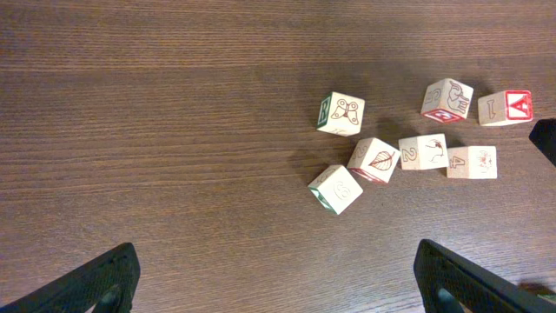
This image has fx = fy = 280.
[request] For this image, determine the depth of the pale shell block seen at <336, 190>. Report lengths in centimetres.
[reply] 23.7 centimetres.
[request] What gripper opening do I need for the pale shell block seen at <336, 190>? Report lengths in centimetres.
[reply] 3.3 centimetres.
